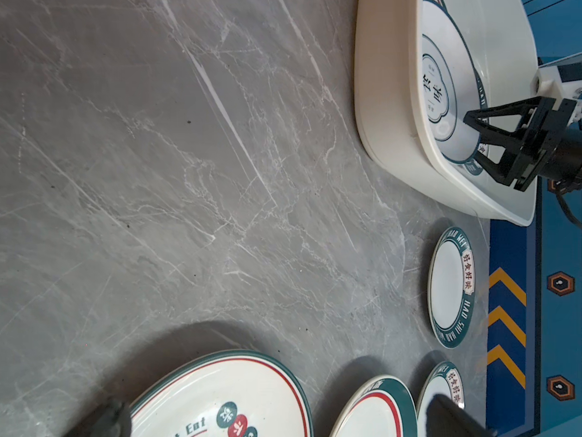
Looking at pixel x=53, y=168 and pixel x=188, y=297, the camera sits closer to pixel x=53, y=168.
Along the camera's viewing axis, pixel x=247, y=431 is 25 centimetres out.
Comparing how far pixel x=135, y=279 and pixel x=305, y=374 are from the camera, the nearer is pixel x=135, y=279.
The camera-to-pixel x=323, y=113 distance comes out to 33 centimetres.
